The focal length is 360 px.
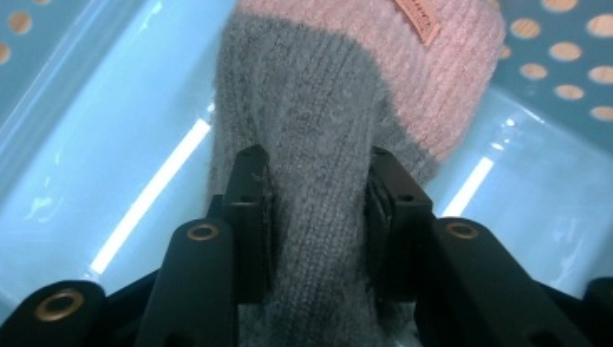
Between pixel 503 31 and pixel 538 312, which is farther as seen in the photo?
pixel 503 31

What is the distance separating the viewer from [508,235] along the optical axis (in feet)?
0.524

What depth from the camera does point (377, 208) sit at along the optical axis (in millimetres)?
85

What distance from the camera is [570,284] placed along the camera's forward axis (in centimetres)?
15.8

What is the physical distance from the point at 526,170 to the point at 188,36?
0.532 feet

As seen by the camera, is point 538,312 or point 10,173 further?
point 10,173

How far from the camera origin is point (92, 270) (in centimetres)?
15.3

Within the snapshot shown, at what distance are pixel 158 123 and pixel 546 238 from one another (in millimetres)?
177

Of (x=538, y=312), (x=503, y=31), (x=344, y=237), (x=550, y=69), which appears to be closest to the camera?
(x=538, y=312)

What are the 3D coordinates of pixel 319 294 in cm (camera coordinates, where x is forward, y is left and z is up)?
(8.2, -0.3, -2.7)

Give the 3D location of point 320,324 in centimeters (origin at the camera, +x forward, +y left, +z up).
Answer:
(8.2, -0.3, -3.4)

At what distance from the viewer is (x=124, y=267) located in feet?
0.503

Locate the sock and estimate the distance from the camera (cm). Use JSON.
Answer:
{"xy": [310, 232], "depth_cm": 8.4}

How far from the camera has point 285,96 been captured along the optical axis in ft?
0.317

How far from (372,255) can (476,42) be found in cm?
7.3

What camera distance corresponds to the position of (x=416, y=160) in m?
0.115

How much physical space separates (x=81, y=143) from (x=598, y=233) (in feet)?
0.755

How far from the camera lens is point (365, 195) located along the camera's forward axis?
0.300ft
